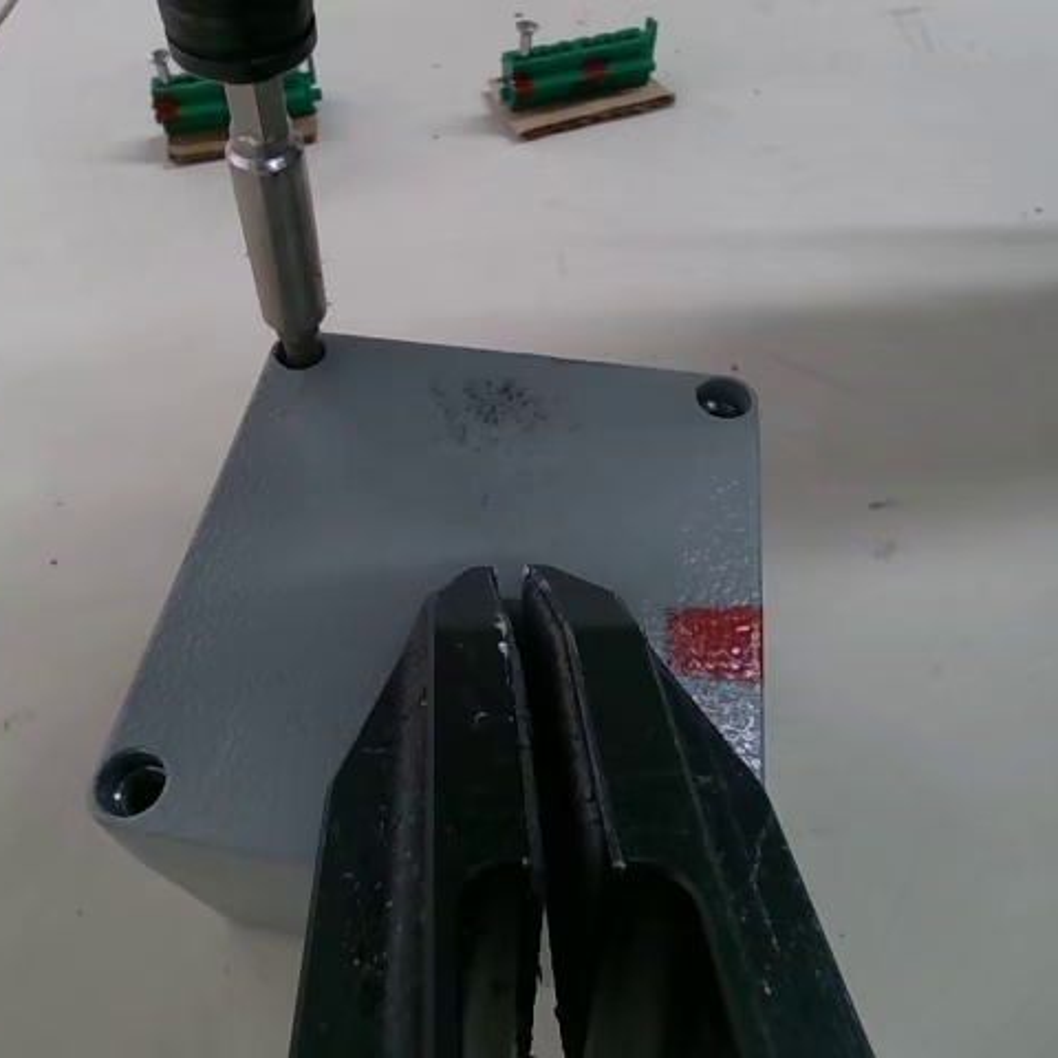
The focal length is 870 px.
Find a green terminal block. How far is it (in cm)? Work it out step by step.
Position in the image: (583, 67)
Edges: (500, 86), (652, 50)
Size in pixels = √((652 - 500)² + (86 - 50)²) = 156 px
Actual size ≈ 4.7 cm
Depth = focal length · actual size / size in pixels = 870 · 4.7 / 156 = 26.2 cm
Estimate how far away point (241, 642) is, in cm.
10.1
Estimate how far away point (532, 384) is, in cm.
12.2
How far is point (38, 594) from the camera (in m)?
0.170
